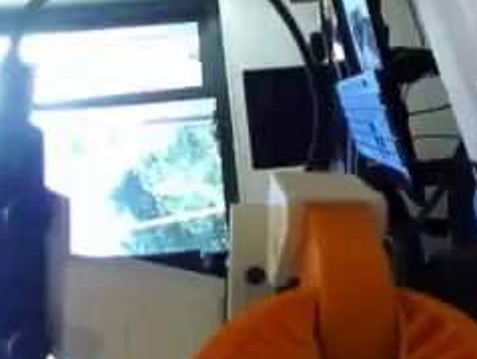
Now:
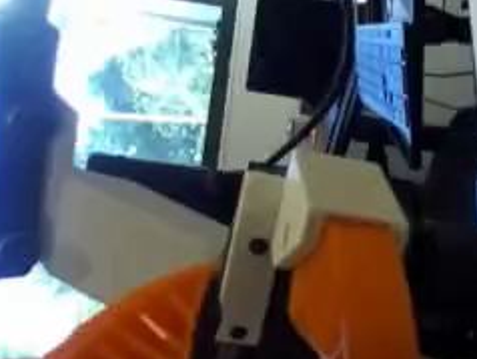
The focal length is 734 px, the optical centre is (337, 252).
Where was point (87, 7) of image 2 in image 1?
[98, 128]
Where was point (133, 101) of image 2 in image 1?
[156, 206]
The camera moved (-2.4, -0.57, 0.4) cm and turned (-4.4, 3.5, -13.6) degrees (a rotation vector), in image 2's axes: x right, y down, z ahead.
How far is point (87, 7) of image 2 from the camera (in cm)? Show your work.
Same point in image 1: (98, 128)
Lens distortion: small
Without the rotation = (98, 128) rotated by (4.4, -3.5, 13.6) degrees = (87, 6)
Parallax in y = 6 − 7 = -1 px, too small to triangulate
Estimated depth ≈ 224.8 cm
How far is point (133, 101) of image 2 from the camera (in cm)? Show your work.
Same point in image 1: (156, 206)
Lens distortion: small
Without the rotation = (156, 206) rotated by (4.4, -3.5, 13.6) degrees = (129, 100)
Parallax in x = 129 − 133 = -4 px, too small to triangulate
Estimated depth ≈ 222.1 cm
